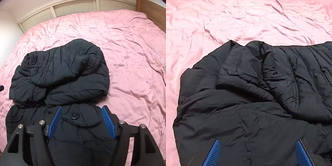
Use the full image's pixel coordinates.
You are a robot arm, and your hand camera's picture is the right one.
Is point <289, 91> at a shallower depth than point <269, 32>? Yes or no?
yes
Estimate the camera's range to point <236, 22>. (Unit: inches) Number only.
22.6
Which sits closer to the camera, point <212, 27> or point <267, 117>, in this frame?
point <267, 117>
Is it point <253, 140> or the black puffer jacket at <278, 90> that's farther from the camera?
black puffer jacket at <278, 90>
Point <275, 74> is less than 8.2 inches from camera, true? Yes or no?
no
